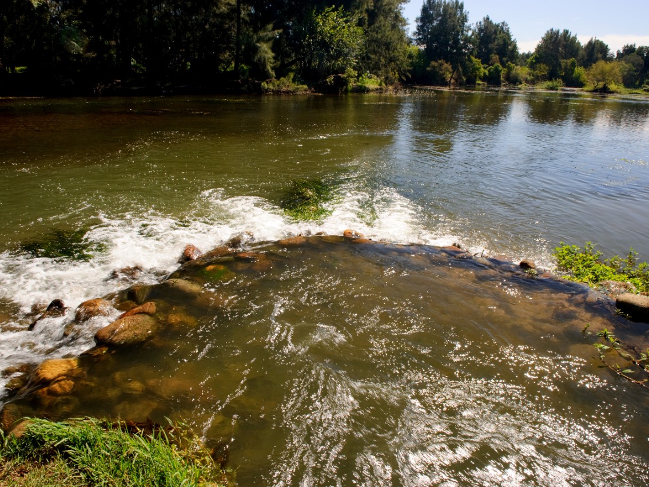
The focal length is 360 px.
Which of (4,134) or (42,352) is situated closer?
(42,352)

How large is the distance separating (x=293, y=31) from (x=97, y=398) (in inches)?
2200

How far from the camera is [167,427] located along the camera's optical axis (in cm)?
398

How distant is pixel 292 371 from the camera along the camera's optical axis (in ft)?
16.0

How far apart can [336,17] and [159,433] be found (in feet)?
192

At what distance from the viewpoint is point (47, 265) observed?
24.4 feet

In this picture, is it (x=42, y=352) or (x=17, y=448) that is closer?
(x=17, y=448)

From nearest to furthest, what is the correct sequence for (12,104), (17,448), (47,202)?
(17,448)
(47,202)
(12,104)

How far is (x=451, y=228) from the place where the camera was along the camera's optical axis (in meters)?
9.89

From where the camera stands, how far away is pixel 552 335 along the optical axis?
18.6ft

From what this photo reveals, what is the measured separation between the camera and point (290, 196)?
1173 centimetres

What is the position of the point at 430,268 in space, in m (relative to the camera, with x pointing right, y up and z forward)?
(2.24, -0.52, 7.58)

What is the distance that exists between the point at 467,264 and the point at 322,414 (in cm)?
493

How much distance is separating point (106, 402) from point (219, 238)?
16.6 ft

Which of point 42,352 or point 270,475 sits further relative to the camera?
point 42,352

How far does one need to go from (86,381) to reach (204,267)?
313cm

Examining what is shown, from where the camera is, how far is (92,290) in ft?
22.4

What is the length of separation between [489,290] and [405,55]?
74069 millimetres

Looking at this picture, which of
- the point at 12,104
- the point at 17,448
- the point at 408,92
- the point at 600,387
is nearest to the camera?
the point at 17,448

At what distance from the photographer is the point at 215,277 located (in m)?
7.09

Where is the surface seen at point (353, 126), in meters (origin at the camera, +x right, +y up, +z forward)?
(1.99, 8.10, 24.87)

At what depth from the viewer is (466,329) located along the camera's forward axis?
18.9 feet

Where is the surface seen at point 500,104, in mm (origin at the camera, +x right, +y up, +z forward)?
(22125, 17498, 44992)
